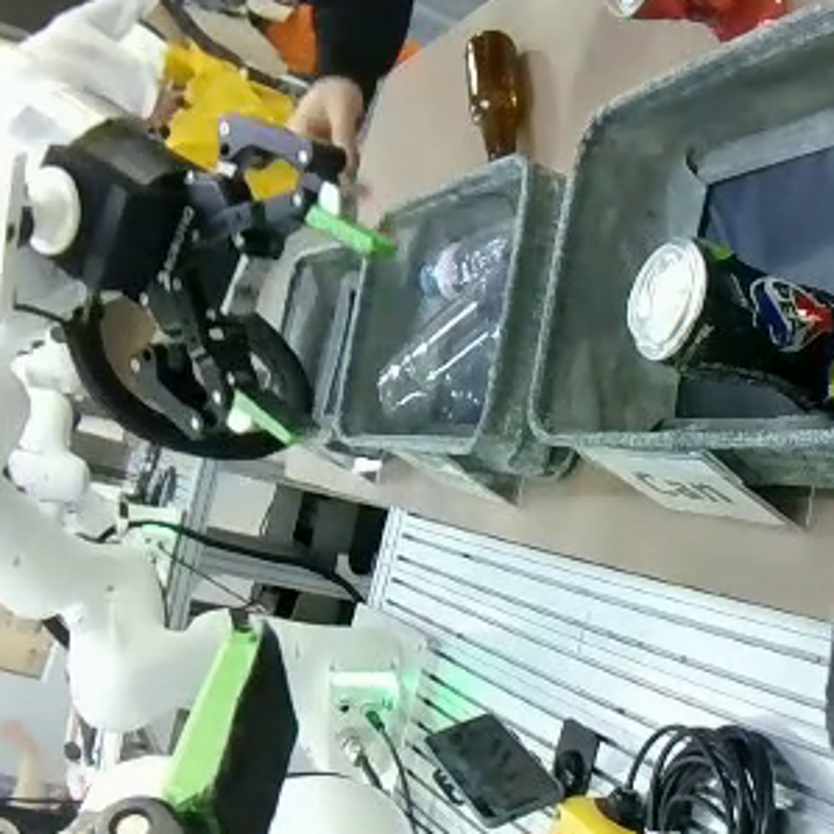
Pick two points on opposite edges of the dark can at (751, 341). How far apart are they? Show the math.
True size: about 4.7 cm
Endpoints: (739, 377), (775, 277)
Size in pixels = sqrt((775 - 739)^2 + (377 - 277)^2) = 106 px
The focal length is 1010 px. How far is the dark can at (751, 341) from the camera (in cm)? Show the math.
Distance = focal length * true size / size in pixels = 1010 * 4.7 / 106 = 44.8 cm
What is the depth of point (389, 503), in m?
1.01
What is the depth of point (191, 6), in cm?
250.2
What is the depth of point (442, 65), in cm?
122.4
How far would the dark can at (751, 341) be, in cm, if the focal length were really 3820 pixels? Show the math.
Distance = focal length * true size / size in pixels = 3820 * 4.7 / 106 = 169.4 cm
